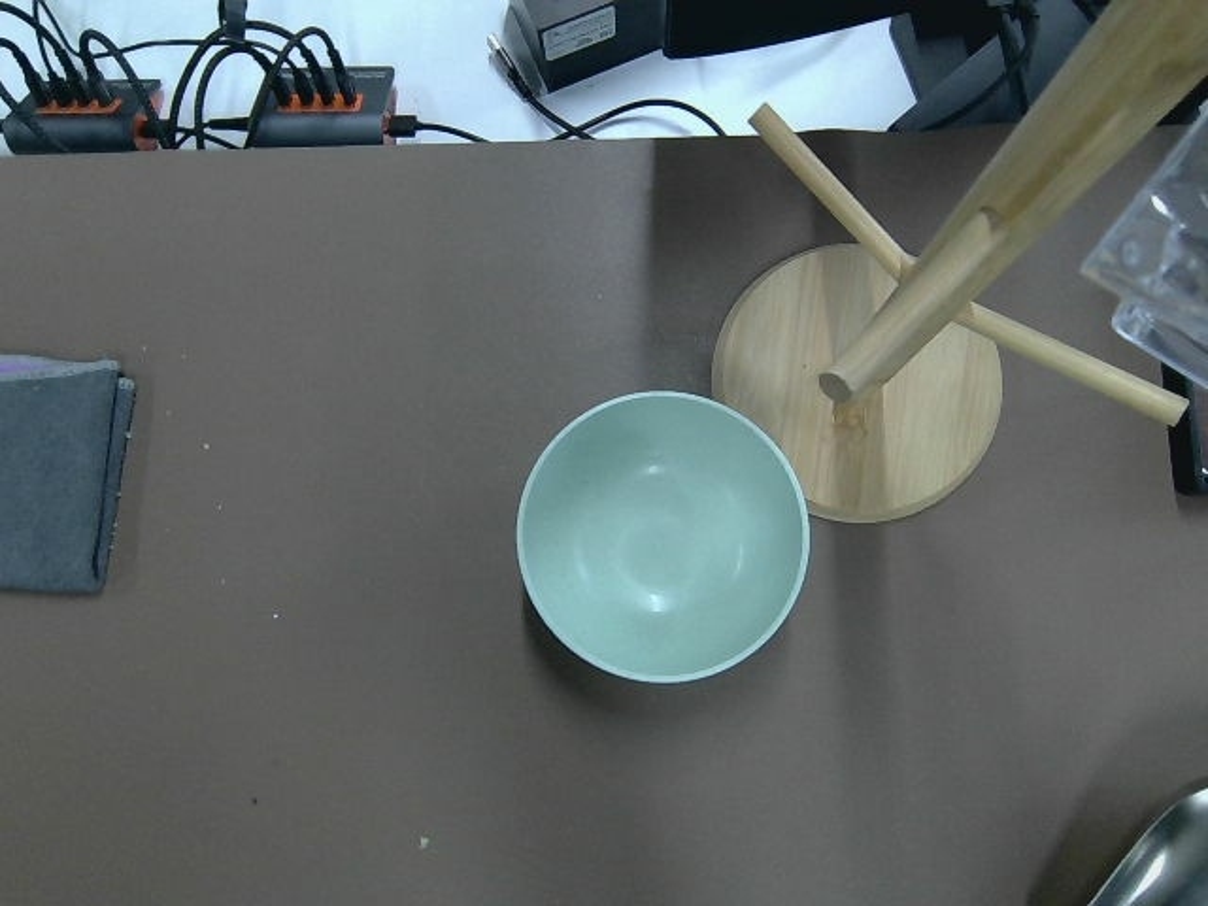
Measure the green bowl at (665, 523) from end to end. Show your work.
Actual span: about 13.4 cm
Edge pixels: (518, 537), (808, 537)
Span in pixels = 808 - 518 = 290 px
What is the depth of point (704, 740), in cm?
43.9
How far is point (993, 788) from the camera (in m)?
0.428
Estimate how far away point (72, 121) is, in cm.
59.5
